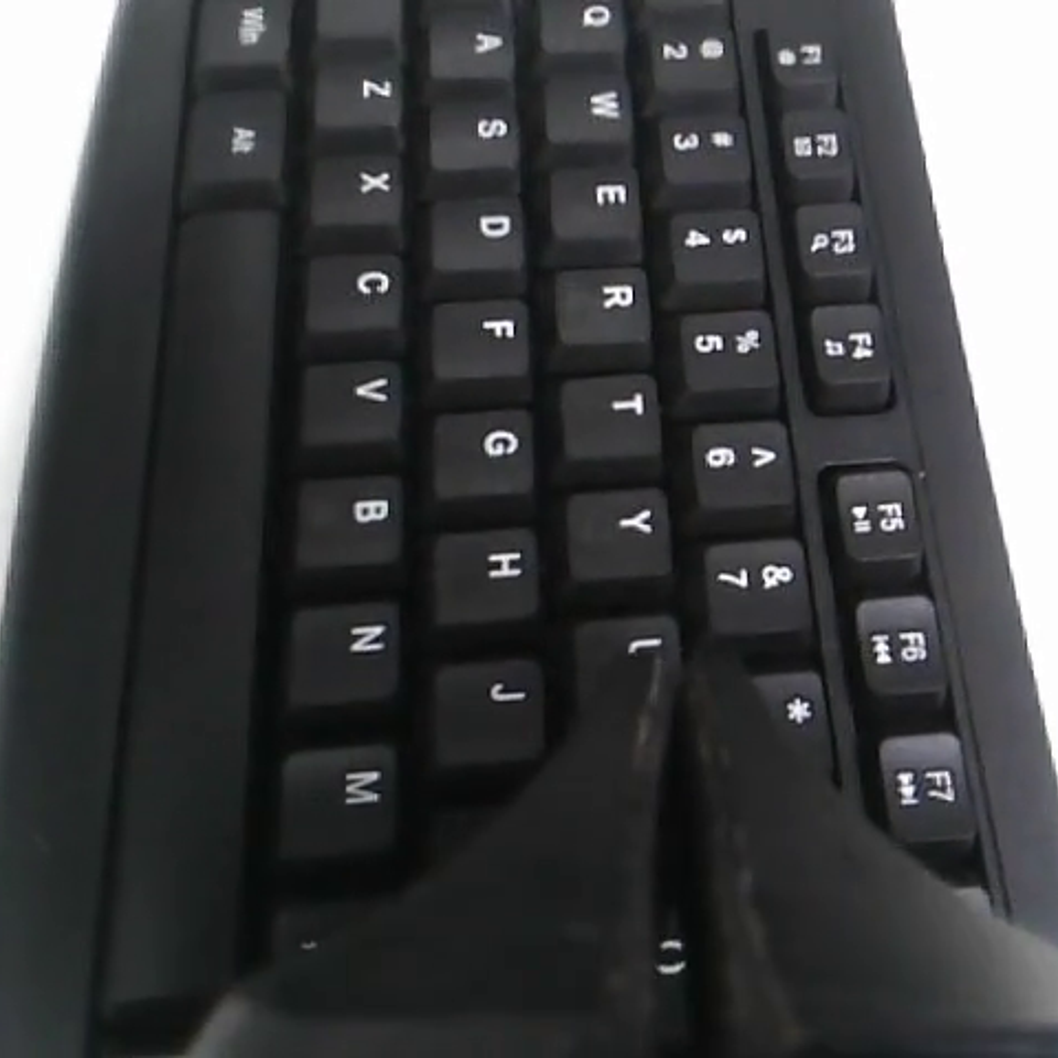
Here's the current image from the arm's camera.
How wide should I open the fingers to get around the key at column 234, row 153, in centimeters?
1.6
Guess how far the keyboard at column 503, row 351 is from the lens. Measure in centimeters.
16.5
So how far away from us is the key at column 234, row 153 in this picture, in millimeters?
178
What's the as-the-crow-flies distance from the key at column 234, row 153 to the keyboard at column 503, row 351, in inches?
2.3
